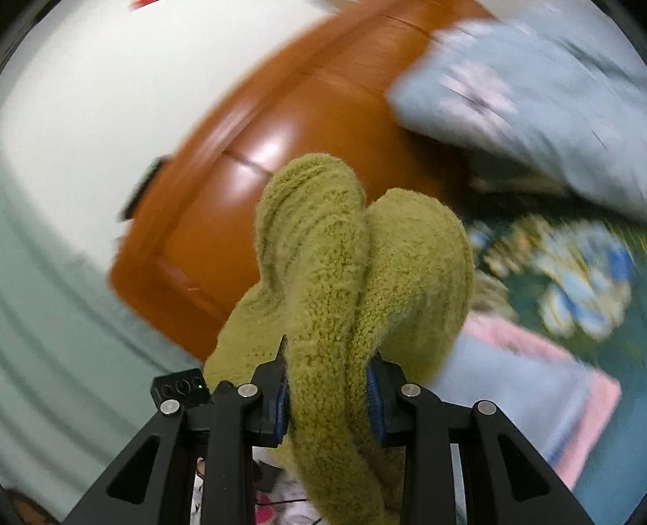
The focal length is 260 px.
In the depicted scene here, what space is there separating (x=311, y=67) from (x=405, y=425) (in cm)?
66.4

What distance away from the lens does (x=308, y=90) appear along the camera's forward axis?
48.2 cm

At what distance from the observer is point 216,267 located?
0.484 meters

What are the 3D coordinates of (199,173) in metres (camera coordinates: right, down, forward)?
(-0.261, -0.190, 0.476)

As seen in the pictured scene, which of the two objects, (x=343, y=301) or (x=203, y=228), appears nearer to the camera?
(x=343, y=301)

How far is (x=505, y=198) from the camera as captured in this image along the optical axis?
1.526 feet

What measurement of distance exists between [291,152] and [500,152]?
393 mm

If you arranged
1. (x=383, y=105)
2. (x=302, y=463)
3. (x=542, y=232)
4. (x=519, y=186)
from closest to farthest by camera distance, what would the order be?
(x=302, y=463) → (x=542, y=232) → (x=519, y=186) → (x=383, y=105)

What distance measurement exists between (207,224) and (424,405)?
508mm

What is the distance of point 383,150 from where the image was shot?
0.504 m

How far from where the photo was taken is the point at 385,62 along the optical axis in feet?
1.601

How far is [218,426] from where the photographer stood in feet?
0.186

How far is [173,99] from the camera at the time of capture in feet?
1.727

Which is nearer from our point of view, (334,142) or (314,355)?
(314,355)

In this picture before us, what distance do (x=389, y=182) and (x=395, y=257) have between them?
0.460 metres

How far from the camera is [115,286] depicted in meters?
0.465

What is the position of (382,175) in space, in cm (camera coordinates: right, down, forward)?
(12.4, -18.5, 51.0)

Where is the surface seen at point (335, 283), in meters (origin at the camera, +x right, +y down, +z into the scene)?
(0.004, 0.007, 0.091)

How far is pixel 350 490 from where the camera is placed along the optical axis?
72 millimetres

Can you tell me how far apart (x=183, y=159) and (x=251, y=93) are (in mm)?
214

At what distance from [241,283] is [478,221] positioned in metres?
0.538

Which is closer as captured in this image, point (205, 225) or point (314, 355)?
point (314, 355)

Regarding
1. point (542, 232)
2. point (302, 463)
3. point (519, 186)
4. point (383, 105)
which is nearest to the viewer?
point (302, 463)
